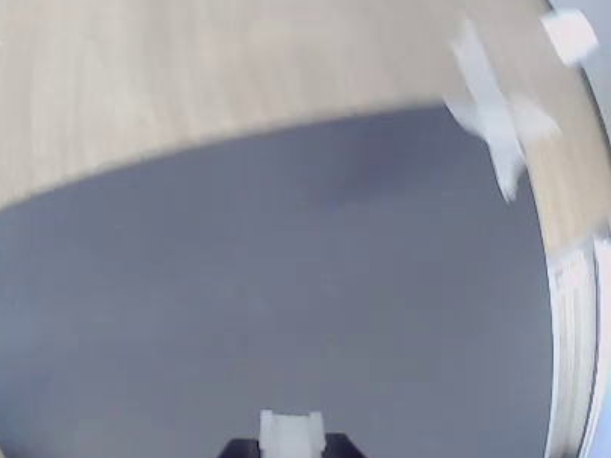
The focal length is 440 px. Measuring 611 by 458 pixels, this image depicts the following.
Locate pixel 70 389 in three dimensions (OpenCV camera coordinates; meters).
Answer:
(-0.120, 0.083, 0.167)

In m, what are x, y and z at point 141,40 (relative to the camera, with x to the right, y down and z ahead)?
(-0.086, -0.100, 0.188)

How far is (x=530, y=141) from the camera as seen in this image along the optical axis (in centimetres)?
24.9

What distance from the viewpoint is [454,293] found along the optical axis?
0.727 ft

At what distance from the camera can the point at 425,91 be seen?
0.227 metres

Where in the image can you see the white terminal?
[292, 451]

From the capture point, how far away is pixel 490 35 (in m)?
0.250

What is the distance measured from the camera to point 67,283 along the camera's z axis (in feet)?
0.566

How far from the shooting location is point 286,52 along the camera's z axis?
0.208 metres

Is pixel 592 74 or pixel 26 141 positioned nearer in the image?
pixel 26 141

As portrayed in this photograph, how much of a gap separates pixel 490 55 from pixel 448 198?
12.0 cm

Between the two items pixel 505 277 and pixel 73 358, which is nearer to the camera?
pixel 73 358

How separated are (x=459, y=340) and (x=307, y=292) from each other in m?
0.094

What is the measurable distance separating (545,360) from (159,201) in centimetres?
26.8

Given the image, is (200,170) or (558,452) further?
(558,452)

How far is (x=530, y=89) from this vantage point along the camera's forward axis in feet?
0.837

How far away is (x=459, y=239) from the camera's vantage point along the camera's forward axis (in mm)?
225

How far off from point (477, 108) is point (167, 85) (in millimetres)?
181
